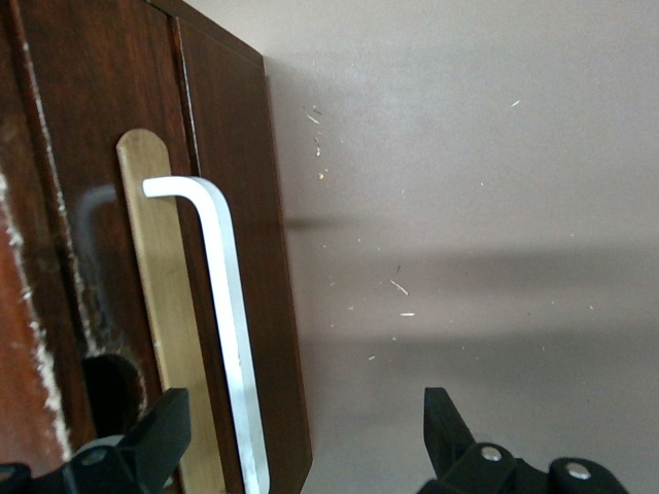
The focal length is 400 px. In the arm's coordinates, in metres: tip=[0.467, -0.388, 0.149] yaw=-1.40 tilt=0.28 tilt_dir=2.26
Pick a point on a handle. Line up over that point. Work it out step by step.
Handle: pixel (232, 341)
Where the gripper would land: (368, 286)
Error right in the image ≈ -0.032 m
Error up in the image ≈ 0.025 m (as if seen from straight overhead; perspective puts the point's pixel below the landing spot)
Image right, in the arm's axes = (cos(yaw), sin(yaw)) = (cos(-1.40), sin(-1.40)) = (0.170, -0.985)
Image up, in the arm's axes = (-sin(yaw), cos(yaw)) = (0.985, 0.170)
Move = error right * image right + error up * image up = -0.032 * (0.170, -0.985) + 0.025 * (0.985, 0.170) = (0.019, 0.036) m
New position = tip + move = (0.467, -0.388) + (0.019, 0.036) = (0.486, -0.352) m
Distance to move = sqrt(0.019^2 + 0.036^2) = 0.041 m
Lined up before moving (within 0.02 m)? 0.041 >= 0.02, so no
